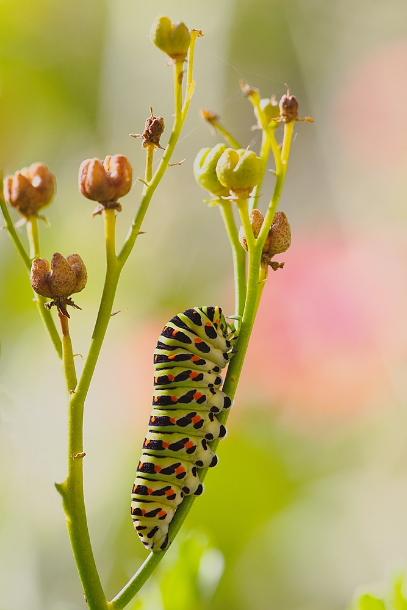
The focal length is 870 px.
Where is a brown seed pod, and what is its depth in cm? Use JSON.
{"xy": [58, 280], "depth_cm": 12.8}
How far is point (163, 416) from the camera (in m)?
0.153
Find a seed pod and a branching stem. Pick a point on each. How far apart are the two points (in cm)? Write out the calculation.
Seed pod: pixel (273, 238), depth ≈ 13.8 cm
Branching stem: pixel (238, 348), depth ≈ 12.7 cm
Gap in the image plane ≈ 1.8 cm
Depth gap = 13.8 − 12.7 = 1.1 cm
Straight-line distance = √(gap in the image plane² + depth gap²) = √(1.8² + 1.1²) = 2.1 cm
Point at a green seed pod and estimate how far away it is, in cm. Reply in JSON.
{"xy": [209, 169], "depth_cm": 14.3}
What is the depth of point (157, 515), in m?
0.144
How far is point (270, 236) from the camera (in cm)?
13.8
